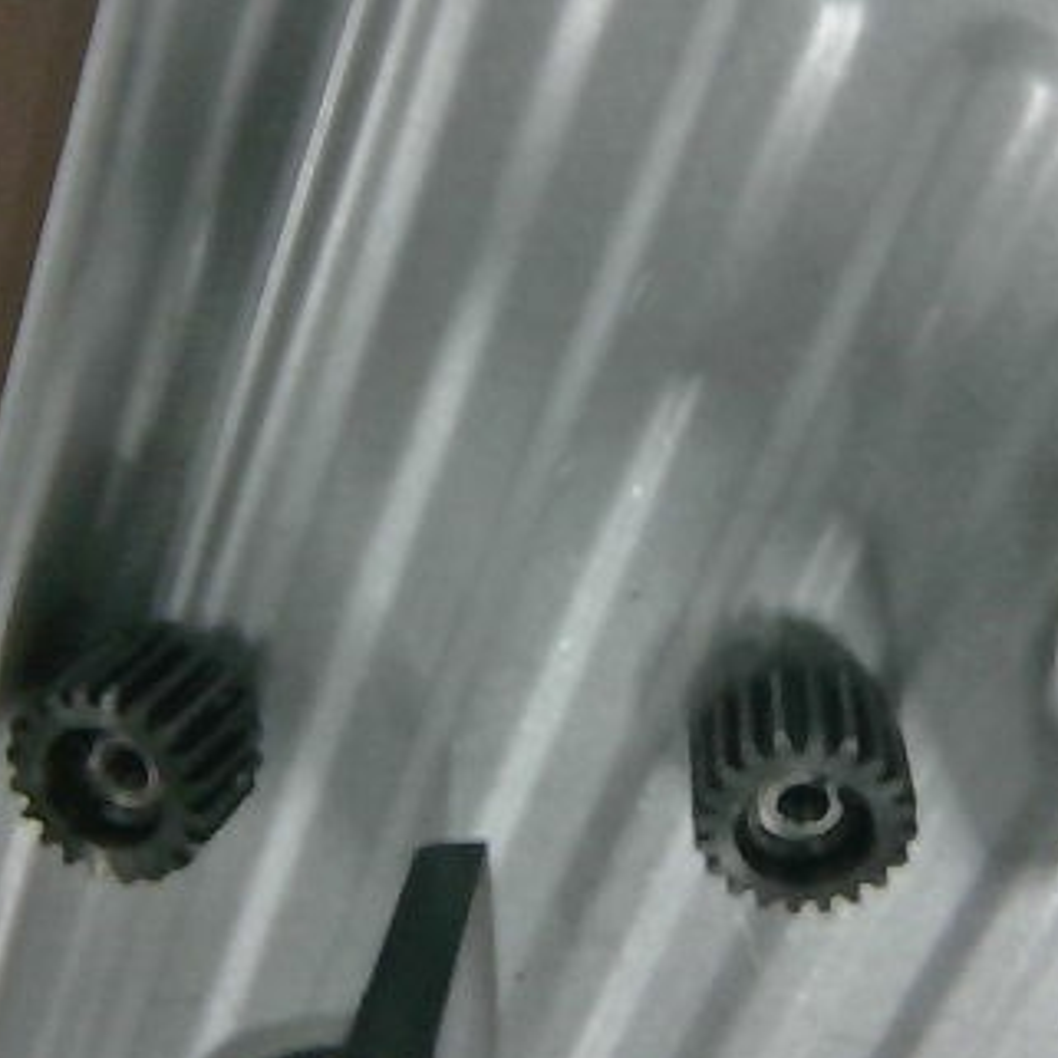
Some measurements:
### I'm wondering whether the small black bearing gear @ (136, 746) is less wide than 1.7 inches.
Yep

